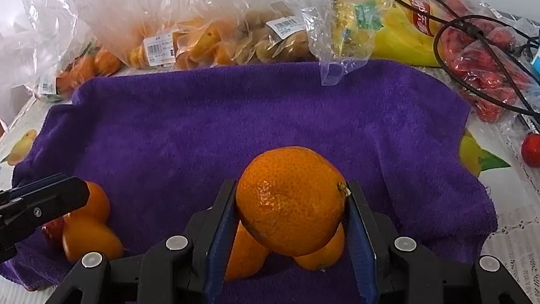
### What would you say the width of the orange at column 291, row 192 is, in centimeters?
4.1 centimeters

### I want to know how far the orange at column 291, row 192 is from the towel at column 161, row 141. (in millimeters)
188 millimeters

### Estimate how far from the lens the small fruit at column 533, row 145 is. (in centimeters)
17.1 centimeters

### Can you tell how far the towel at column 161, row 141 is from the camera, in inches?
9.5 inches

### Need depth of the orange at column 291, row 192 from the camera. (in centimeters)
9.5 centimeters

